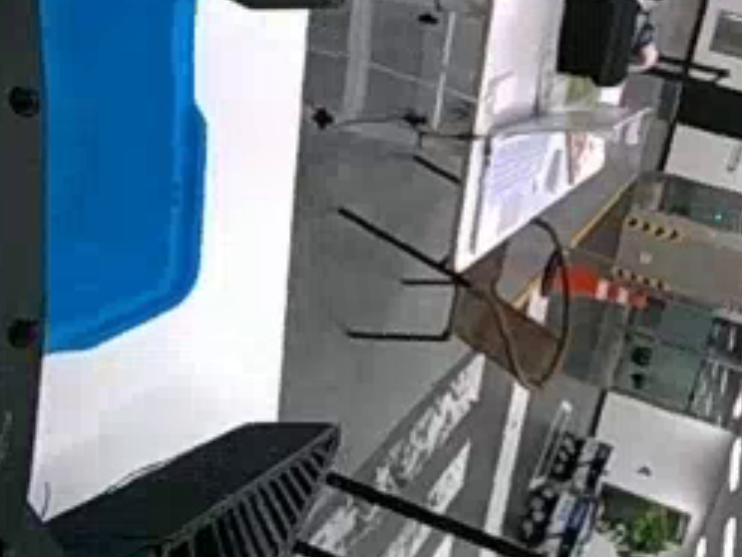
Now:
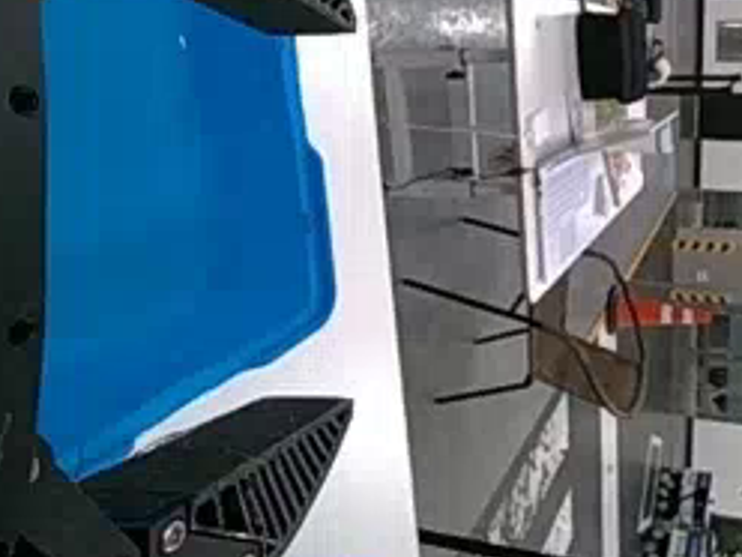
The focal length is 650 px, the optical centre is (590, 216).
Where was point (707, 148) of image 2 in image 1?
[680, 134]
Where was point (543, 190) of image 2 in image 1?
[492, 159]
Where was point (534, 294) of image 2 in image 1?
[461, 263]
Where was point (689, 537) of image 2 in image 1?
[577, 502]
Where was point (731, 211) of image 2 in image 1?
[689, 199]
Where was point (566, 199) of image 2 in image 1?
[517, 170]
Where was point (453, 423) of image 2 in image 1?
[363, 358]
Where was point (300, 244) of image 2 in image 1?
[164, 214]
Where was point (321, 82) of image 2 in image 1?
[242, 22]
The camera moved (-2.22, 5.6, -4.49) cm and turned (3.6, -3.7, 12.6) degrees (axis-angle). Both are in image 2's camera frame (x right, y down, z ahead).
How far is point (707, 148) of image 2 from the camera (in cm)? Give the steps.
Same point in image 1: (680, 134)
Lens distortion: small
Corrected for the turn = (680, 134) rotated by (-3.6, 3.7, -12.6) degrees = (706, 152)
Disparity in y = 152 - 148 = 4 px, too small to triangulate
Depth by eye ≈ 1033.7 cm
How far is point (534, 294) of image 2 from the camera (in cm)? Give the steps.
Same point in image 1: (461, 263)
Lens distortion: small
Corrected for the turn = (461, 263) rotated by (-3.6, 3.7, -12.6) degrees = (521, 326)
Disparity in y = 326 - 294 = 32 px
Pixels from centre = 326 - 216 = 110 px
Depth = (focal length × move down - pixels from centre × move ahead) / disparity = (650 × 5.6 - 110 × (-4.49)) / 32 = (3640 - (-493.9)) / 32 = 4133.9 / 32 = 129.2 cm
